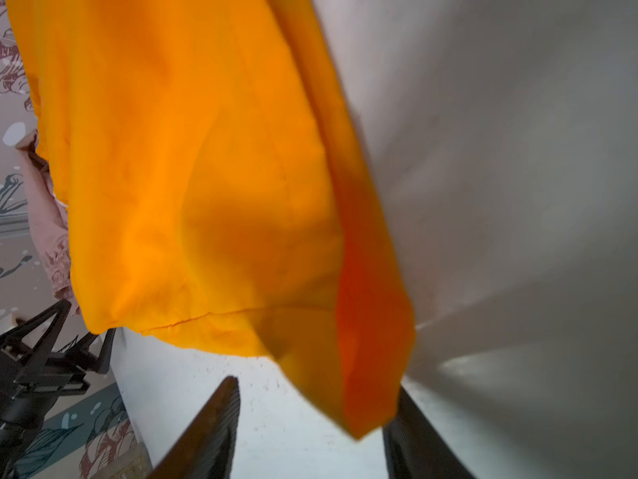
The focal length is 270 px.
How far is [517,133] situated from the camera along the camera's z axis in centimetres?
6.4

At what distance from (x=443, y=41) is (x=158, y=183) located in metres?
0.157

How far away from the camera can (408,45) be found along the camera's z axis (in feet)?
0.240

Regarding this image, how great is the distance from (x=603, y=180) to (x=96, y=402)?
35.58 inches

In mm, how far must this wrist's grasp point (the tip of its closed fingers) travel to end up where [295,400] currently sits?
70

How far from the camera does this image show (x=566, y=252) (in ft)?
0.212

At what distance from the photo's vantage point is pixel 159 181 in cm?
15.6

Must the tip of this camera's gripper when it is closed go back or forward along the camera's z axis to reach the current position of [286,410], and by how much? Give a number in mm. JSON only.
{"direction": "forward", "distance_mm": 66}

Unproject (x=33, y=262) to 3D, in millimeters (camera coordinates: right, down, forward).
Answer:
(-749, 56, 678)

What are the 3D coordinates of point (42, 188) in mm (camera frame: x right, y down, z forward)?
(-497, -86, 464)

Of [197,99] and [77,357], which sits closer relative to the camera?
[197,99]

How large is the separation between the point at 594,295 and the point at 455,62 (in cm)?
6.1

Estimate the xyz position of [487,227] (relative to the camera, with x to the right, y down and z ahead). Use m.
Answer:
(0.045, -0.003, 0.073)

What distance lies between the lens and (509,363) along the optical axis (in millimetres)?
79

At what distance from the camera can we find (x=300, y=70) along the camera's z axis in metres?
0.083

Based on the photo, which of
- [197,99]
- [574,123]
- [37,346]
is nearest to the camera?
[574,123]

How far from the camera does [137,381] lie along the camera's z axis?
446 millimetres

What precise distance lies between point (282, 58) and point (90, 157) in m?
0.146

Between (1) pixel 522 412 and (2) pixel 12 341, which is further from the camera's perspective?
(2) pixel 12 341

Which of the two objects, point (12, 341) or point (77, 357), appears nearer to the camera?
point (12, 341)

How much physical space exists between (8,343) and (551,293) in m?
0.498

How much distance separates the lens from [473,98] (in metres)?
0.067

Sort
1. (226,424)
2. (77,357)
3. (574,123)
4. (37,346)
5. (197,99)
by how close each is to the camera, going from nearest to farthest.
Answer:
(574,123)
(226,424)
(197,99)
(37,346)
(77,357)

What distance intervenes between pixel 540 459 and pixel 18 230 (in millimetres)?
1047

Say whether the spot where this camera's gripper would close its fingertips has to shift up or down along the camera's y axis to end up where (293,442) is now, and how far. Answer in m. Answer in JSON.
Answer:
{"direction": "down", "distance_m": 0.065}

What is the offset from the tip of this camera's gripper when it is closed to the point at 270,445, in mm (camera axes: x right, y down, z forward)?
(-29, 83, 89)

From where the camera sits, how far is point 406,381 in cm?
10.2
